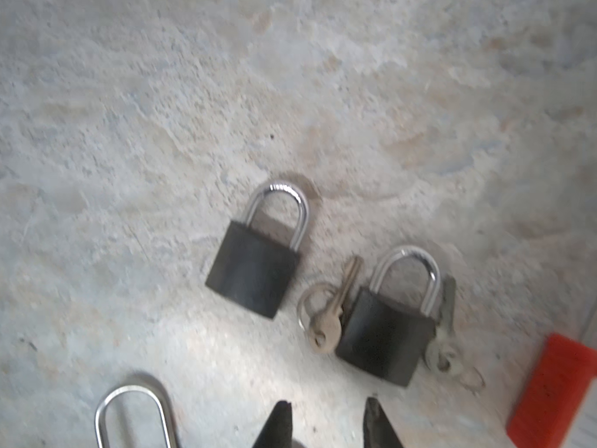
Estimate the distance from the fingertips to the black padlock seen at 387,331. I need it in centimeters. A rough figure will do. Reply in plain English.

4 centimeters from the fingertips.

Estimate the distance from the fingertips to the bare shackle seen at 134,431. I need it in centimeters. A rough figure will do. Reply in plain English.

10 centimeters from the fingertips.

Estimate the distance from the fingertips to the red padlock seen at 595,417. I need it in centimeters. A rough figure will do. Reply in plain English.

10 centimeters from the fingertips.

